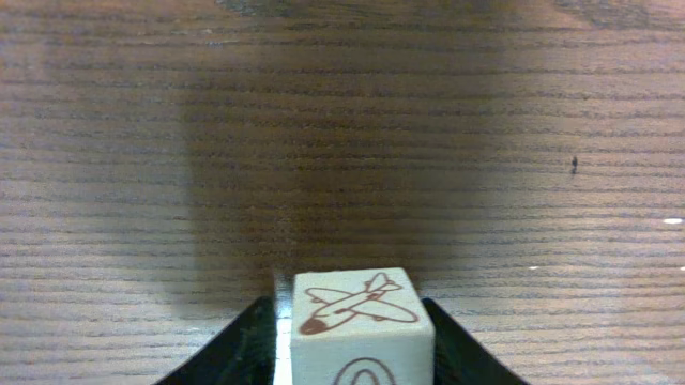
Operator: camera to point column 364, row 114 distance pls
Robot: 8.9 centimetres.
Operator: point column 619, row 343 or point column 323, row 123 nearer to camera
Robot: Point column 323, row 123.
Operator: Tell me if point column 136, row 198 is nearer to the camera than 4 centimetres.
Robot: No.
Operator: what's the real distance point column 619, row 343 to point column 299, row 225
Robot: 11.2 centimetres.
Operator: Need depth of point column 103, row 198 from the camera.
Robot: 8.9 centimetres.
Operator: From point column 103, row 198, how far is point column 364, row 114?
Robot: 7.0 centimetres.
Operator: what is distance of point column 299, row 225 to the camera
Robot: 9.5 centimetres.
